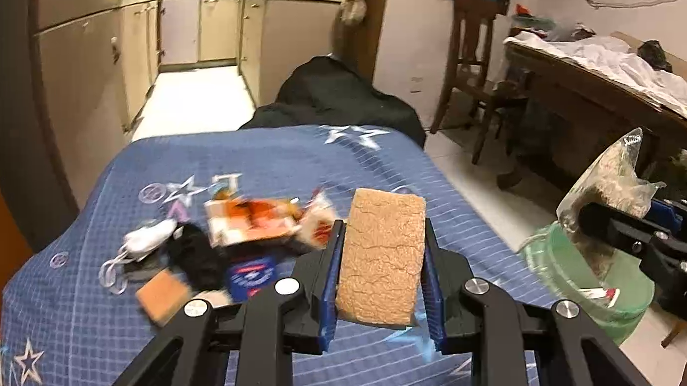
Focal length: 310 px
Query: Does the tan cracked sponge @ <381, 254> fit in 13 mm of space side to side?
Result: Nope.
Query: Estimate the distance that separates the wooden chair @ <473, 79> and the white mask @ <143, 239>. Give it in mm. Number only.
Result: 1892
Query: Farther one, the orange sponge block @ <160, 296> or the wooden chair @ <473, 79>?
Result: wooden chair
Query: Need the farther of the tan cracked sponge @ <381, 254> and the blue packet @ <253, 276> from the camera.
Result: blue packet
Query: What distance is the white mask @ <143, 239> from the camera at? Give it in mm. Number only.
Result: 250
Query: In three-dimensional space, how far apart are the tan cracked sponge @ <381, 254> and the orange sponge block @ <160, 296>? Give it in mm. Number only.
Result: 259
